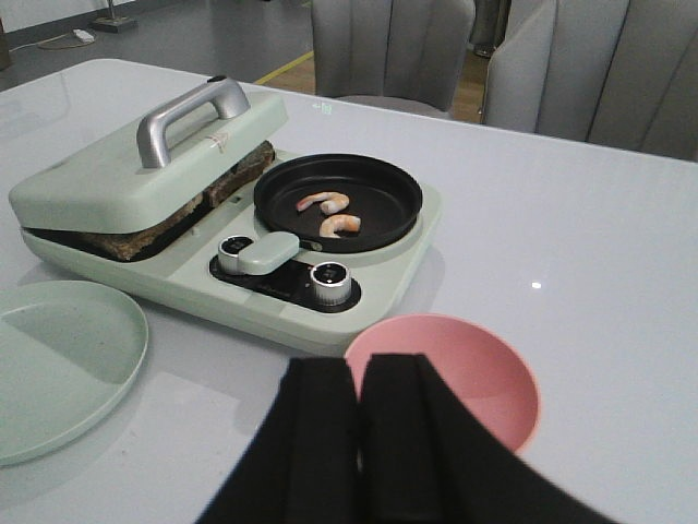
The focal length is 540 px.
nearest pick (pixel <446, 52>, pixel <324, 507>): pixel <324, 507>
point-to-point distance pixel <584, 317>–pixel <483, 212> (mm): 187
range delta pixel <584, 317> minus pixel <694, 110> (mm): -531
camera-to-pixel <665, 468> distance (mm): 379
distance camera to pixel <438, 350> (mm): 403
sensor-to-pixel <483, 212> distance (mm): 647
